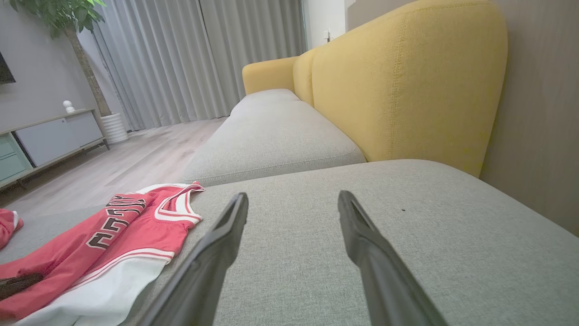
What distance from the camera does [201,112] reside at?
12.013ft

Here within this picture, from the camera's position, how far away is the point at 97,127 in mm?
2550

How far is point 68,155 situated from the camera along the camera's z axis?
7.024 feet

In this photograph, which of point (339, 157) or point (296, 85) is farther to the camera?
point (296, 85)

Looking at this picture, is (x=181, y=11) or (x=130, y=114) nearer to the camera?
(x=181, y=11)

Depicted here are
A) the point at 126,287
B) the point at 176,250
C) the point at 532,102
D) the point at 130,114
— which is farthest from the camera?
the point at 130,114

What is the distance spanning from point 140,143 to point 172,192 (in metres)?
2.931

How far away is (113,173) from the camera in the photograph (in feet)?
6.045

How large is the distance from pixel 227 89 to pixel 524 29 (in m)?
3.627

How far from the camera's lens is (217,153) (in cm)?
69.9

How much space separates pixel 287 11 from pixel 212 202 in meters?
3.780

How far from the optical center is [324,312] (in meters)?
0.192

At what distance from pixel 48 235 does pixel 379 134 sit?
0.744 meters

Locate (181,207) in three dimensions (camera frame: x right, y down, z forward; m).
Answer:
(-0.181, 0.044, 0.368)

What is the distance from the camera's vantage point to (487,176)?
627 millimetres

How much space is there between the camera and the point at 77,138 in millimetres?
2255

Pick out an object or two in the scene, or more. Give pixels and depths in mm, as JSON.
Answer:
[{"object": "yellow backrest", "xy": [406, 82], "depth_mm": 515}, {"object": "garment", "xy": [112, 235], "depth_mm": 292}, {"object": "low cabinet", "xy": [45, 140], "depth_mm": 1891}]

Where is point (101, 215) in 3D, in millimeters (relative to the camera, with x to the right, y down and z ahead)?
(-271, 50, 312)
